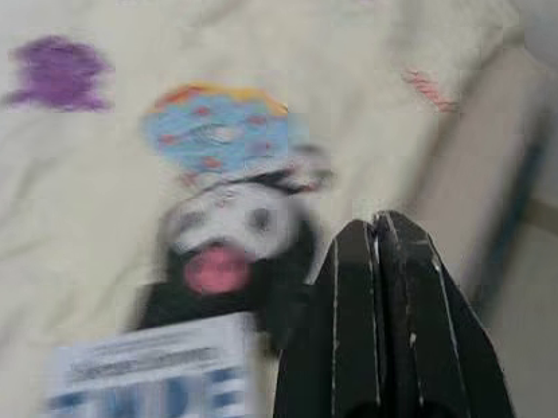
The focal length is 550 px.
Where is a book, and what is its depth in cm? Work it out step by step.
Position in the image: (148, 406)
Edges: (45, 406), (257, 406)
Size in the image = 257 - 45 = 212 px
Physical size ≈ 14.1 cm
Depth = focal length * physical size / size in the image = 550 * 14.1 / 212 = 36.6 cm
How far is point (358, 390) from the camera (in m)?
0.07
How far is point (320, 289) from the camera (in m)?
0.09
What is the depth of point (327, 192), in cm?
49.7
